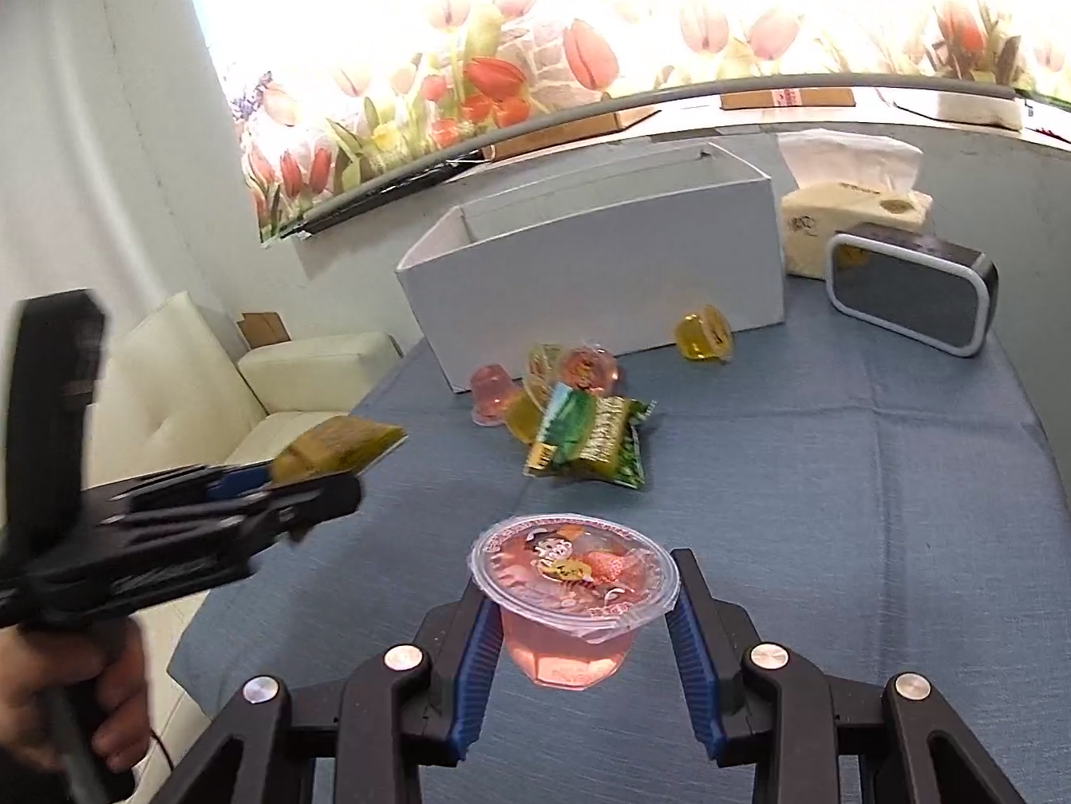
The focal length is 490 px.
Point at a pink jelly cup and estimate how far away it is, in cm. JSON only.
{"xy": [575, 586], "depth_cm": 10.3}
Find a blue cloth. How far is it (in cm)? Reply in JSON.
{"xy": [863, 485], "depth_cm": 22.9}
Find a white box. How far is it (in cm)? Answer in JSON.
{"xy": [601, 255], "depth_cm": 32.9}
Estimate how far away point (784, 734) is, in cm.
5.7
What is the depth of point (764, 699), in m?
0.07
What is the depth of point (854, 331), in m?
0.33
